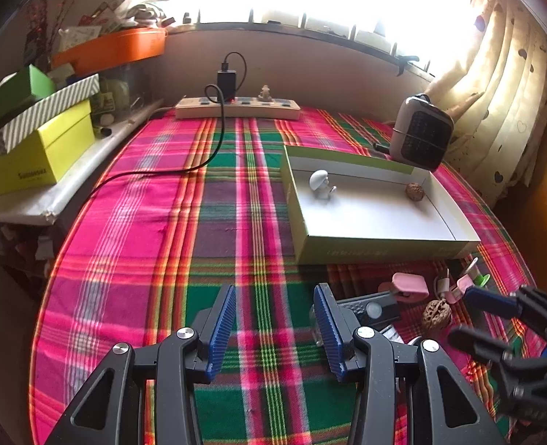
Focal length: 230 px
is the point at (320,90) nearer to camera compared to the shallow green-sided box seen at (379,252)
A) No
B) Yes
A) No
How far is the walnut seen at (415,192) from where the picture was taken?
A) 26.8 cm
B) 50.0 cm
A) 26.8 cm
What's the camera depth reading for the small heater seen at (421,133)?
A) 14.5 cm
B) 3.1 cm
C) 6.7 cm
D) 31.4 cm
D) 31.4 cm
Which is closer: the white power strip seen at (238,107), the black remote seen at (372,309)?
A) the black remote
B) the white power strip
A) the black remote
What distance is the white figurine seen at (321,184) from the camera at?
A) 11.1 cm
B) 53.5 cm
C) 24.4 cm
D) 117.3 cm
C) 24.4 cm
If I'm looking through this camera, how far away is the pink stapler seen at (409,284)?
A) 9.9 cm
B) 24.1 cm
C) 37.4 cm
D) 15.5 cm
D) 15.5 cm
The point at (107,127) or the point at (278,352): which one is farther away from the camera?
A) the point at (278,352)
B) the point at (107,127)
B) the point at (107,127)
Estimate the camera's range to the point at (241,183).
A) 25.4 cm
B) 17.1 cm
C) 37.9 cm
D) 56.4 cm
A) 25.4 cm
